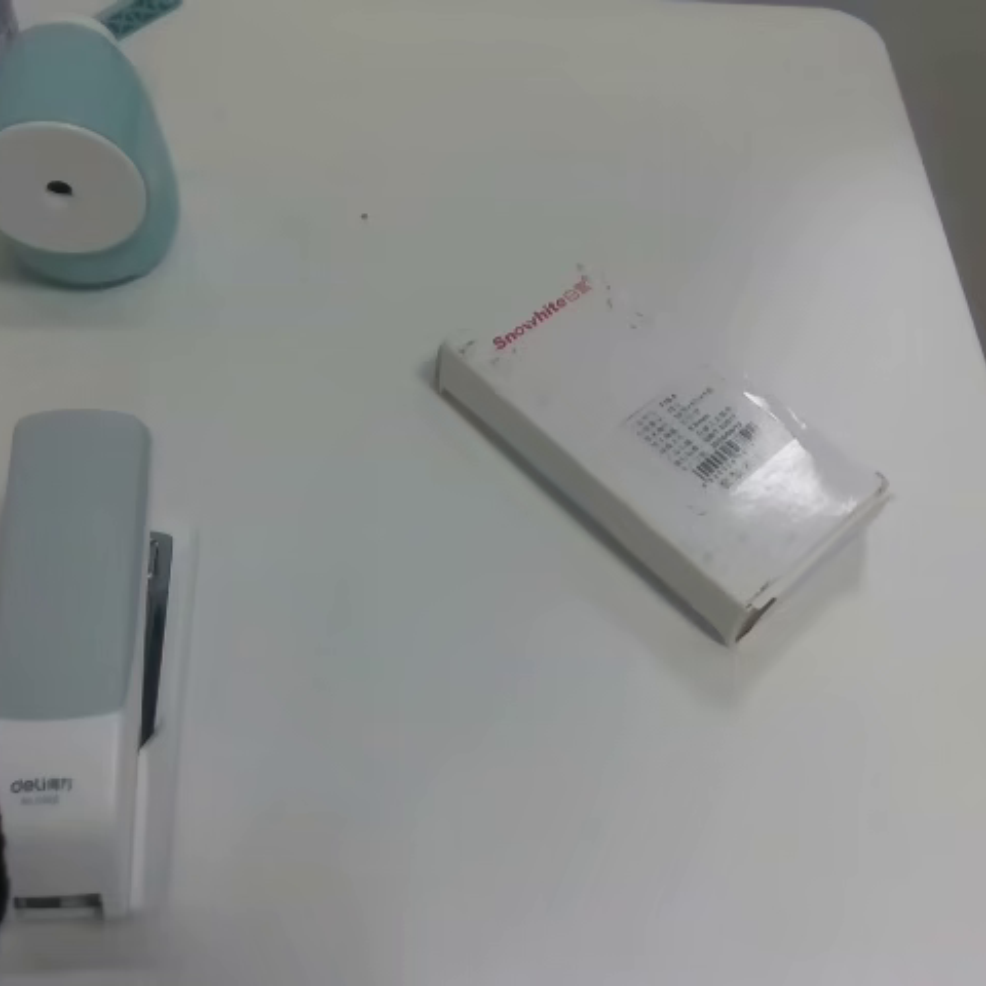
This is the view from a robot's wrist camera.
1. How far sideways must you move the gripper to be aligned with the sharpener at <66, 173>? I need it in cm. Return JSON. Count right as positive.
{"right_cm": -14.2}
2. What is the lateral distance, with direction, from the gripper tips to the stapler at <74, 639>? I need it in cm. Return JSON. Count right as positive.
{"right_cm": -11.2}
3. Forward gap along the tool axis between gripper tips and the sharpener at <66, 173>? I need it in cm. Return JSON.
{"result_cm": 35.2}
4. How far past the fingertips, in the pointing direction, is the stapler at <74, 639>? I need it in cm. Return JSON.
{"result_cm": 20.5}
